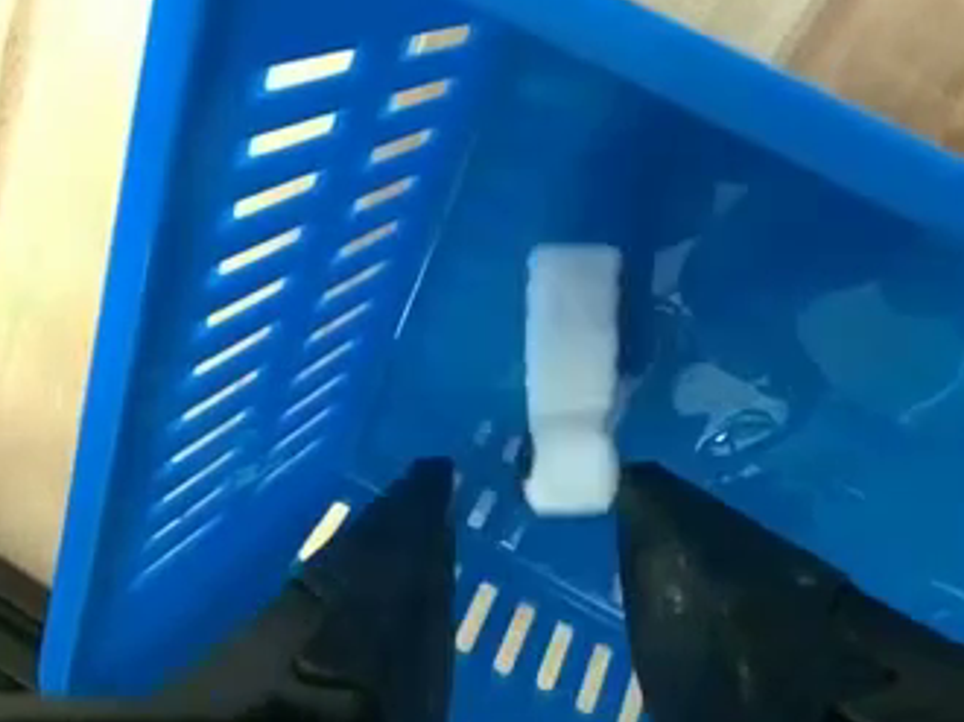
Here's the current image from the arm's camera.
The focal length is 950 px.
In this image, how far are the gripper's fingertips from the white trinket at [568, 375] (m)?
approximately 0.022 m

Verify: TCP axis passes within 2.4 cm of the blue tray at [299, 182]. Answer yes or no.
no

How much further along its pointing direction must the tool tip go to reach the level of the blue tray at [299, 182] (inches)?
approximately 0.3 in

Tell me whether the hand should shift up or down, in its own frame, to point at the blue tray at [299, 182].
up

